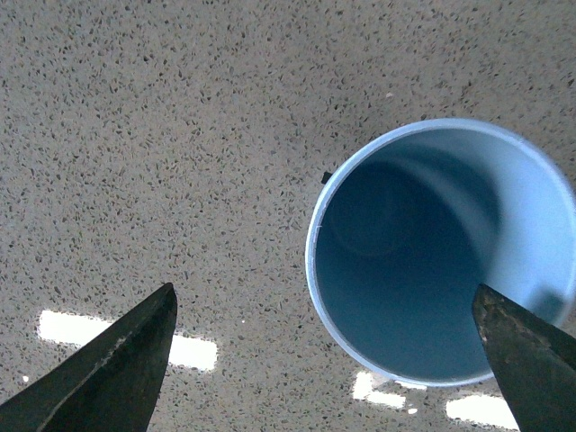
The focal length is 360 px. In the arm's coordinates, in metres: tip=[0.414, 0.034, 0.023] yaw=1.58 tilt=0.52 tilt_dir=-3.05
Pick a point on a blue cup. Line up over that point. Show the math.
Blue cup: at (448, 206)
Going straight down, the gripper lands at: (318, 295)
Offset right in the picture ≈ 0.065 m
Offset up in the picture ≈ 0.029 m
Picture right, in the arm's axes = (cos(yaw), sin(yaw)) = (cos(1.58), sin(1.58)) = (-0.009, 1.000)
Picture up, in the arm's axes = (-sin(yaw), cos(yaw)) = (-1.000, -0.009)
Move = offset right · picture right + offset up · picture up = 0.065 · (-0.009, 1.000) + 0.029 · (-1.000, -0.009) = (-0.030, 0.065) m
New position = tip + move = (0.414, 0.034) + (-0.030, 0.065) = (0.384, 0.099) m
Length of the move = √((-0.030)² + 0.065²) = 0.072 m
Lined up to begin with (within 0.02 m)? 0.072 ≥ 0.02, so no
